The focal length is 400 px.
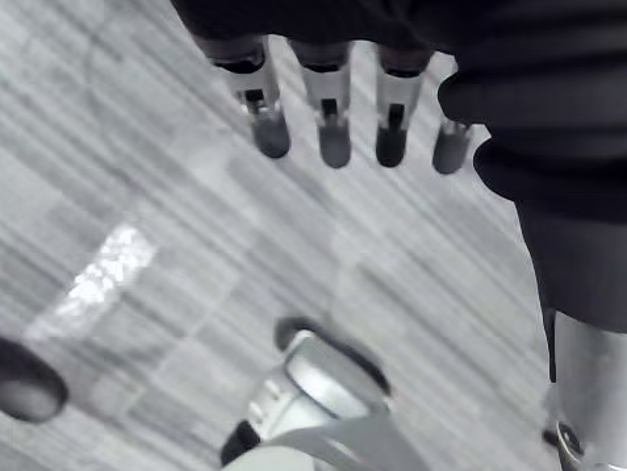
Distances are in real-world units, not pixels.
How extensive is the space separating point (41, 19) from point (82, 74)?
88mm

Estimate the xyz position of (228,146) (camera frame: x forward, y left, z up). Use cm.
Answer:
(62.9, 12.8, 13.5)

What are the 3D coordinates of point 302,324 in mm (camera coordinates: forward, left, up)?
(643, 16, -144)

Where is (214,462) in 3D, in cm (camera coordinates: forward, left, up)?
(61.4, 14.7, -34.3)

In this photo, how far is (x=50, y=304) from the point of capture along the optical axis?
1.923 feet

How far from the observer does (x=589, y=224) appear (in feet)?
0.213

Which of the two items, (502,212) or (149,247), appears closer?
(149,247)

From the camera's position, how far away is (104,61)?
1.979 feet

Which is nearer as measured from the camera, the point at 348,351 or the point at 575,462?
the point at 575,462

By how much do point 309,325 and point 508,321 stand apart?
0.390 metres

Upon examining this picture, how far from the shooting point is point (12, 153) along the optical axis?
0.585 metres

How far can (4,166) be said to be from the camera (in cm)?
58.3

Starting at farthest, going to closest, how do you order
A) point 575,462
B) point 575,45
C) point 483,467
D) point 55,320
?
point 483,467, point 55,320, point 575,462, point 575,45

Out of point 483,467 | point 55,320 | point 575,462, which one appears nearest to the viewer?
point 575,462

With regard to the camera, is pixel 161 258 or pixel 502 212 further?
pixel 502 212

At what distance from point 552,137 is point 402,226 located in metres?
0.637

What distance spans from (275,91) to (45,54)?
0.601 meters

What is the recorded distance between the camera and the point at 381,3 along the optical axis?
0.067 metres

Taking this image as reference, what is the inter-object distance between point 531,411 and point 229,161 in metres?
0.730

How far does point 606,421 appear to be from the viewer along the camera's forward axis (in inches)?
3.88

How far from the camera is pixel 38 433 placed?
57.9 centimetres

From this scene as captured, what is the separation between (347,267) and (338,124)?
1.675 feet

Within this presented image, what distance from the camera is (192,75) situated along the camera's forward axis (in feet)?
2.038
